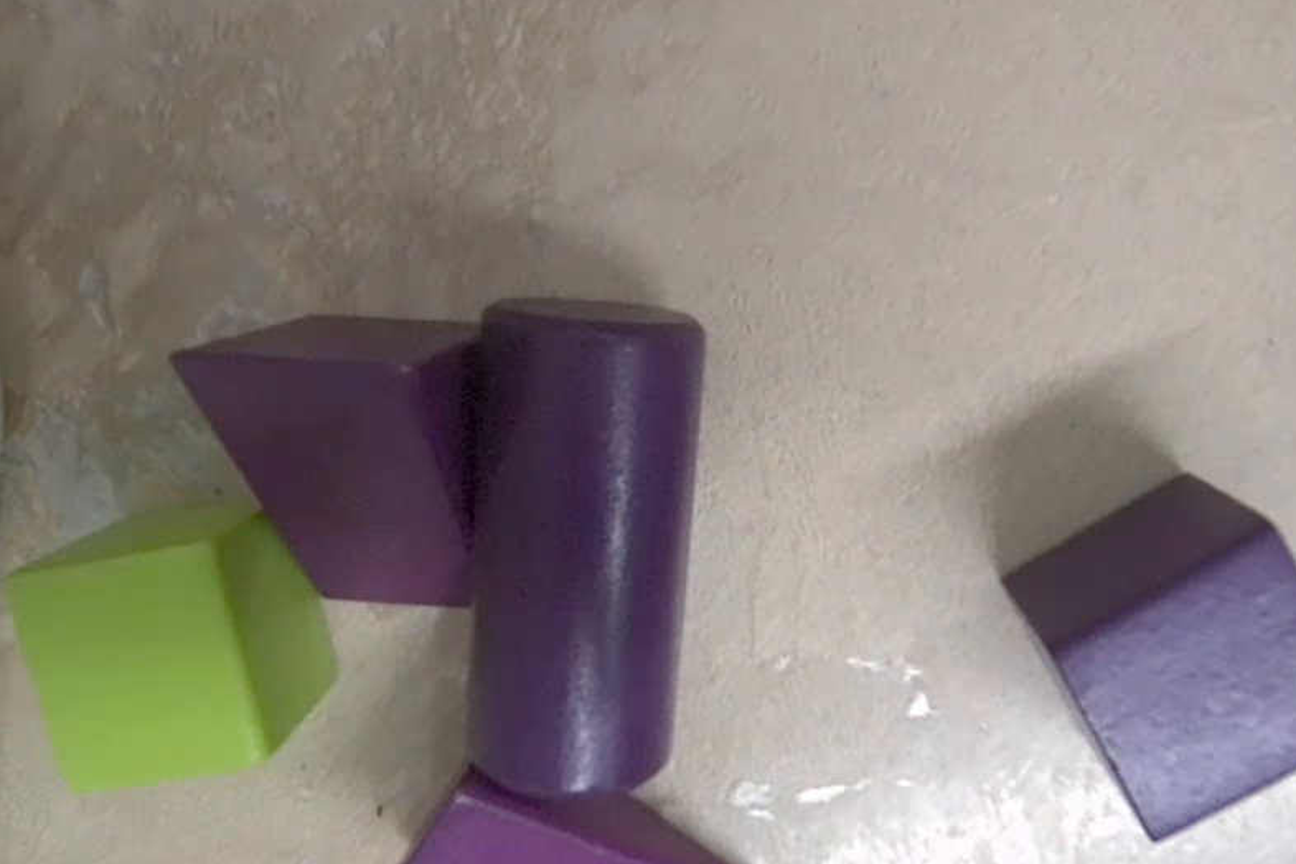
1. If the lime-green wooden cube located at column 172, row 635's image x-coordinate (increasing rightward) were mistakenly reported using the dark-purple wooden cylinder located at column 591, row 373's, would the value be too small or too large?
too large
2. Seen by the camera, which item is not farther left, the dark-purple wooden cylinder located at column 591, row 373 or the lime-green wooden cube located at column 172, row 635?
the dark-purple wooden cylinder
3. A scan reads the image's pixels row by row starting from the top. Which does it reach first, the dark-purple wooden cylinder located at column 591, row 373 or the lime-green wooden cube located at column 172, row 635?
the dark-purple wooden cylinder
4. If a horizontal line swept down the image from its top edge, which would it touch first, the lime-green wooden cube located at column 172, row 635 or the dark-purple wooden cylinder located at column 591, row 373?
the dark-purple wooden cylinder
